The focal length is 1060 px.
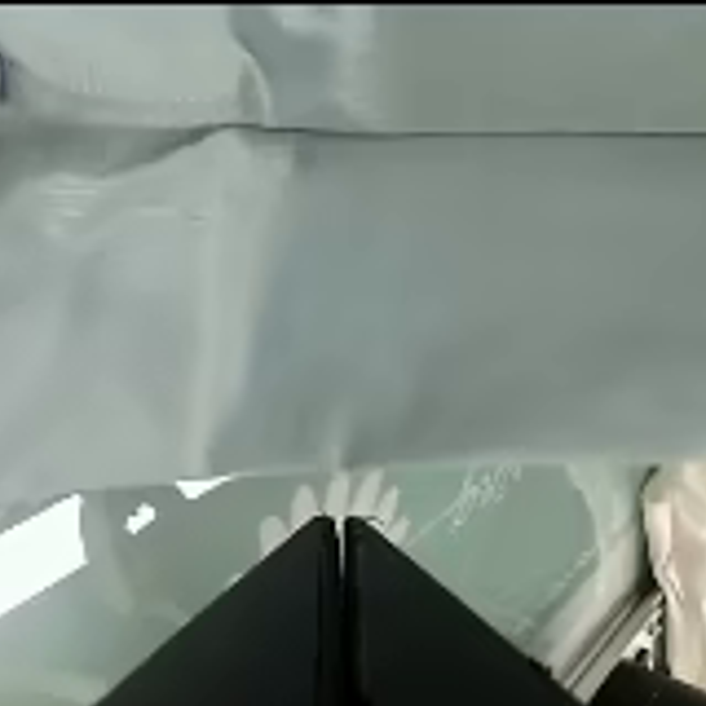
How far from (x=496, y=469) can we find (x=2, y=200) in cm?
29.0

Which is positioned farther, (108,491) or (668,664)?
(668,664)

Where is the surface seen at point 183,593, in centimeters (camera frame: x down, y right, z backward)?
(7.5, -5.3, -32.7)

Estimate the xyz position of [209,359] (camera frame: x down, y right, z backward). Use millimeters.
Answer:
(2, -40, -296)

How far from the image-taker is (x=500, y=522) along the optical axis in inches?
19.49

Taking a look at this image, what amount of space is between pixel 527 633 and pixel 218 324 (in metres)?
0.32

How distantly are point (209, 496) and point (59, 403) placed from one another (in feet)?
0.24

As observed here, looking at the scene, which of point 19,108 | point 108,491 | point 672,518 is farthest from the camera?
point 672,518

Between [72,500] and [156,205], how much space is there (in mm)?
81

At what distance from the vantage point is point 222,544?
336 mm

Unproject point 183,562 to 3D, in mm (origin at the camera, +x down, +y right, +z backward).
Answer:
(64, -52, -324)

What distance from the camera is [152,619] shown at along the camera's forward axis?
0.32 metres

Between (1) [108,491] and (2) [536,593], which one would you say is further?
(2) [536,593]

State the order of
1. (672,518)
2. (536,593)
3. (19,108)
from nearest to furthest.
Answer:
(19,108)
(536,593)
(672,518)

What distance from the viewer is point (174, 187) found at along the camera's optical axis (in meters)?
0.28

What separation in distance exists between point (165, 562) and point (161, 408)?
0.06 meters

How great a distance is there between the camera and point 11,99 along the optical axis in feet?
0.79

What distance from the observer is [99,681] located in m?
0.30

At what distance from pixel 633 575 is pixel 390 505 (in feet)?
1.02

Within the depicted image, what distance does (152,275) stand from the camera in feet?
0.91

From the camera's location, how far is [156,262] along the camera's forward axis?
10.97 inches

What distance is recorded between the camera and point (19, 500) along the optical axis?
0.26 metres
